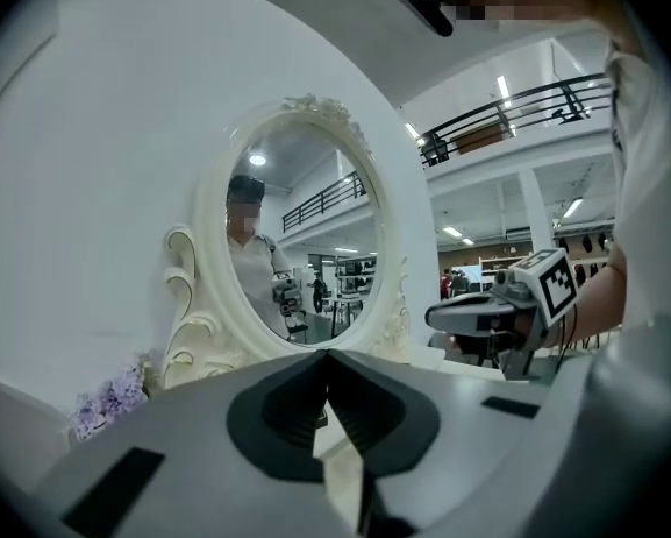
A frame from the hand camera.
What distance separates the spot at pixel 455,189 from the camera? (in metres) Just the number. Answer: 2.227
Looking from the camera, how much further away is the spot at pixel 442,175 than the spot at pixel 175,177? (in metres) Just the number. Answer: 2.097
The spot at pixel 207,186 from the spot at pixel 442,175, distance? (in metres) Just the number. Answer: 3.066
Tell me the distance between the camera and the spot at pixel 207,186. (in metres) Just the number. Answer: 0.207
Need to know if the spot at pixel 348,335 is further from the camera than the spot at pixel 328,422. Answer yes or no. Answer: yes
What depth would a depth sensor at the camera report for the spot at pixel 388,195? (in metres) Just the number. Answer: 0.530
